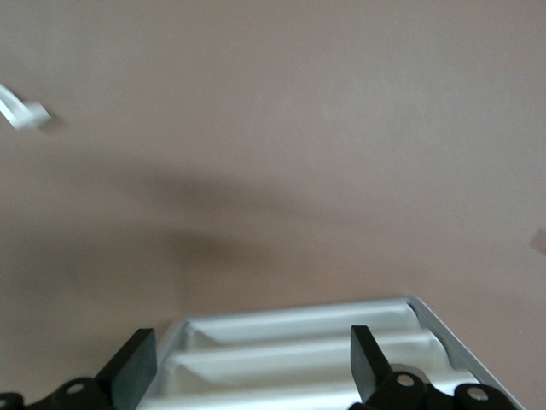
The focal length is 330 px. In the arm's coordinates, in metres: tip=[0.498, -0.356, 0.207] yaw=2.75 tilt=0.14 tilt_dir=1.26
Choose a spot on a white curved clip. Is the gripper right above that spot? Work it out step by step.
White curved clip: pixel (21, 114)
Where the gripper would land: (264, 221)
Error right in the image: about -0.243 m
Error up in the image: about 0.120 m
Image right, in the arm's axes = (cos(yaw), sin(yaw)) = (cos(2.75), sin(2.75)) = (-0.924, 0.382)
Image up, in the arm's axes = (-sin(yaw), cos(yaw)) = (-0.382, -0.924)
Move = error right * image right + error up * image up = -0.243 * (-0.924, 0.382) + 0.120 * (-0.382, -0.924) = (0.179, -0.204) m
Target = tip + move = (0.498, -0.356) + (0.179, -0.204) = (0.677, -0.560) m
Length of the move = sqrt(0.179^2 + (-0.204)^2) = 0.271 m
Lined up (within 0.02 m)? 0.271 >= 0.02, so no
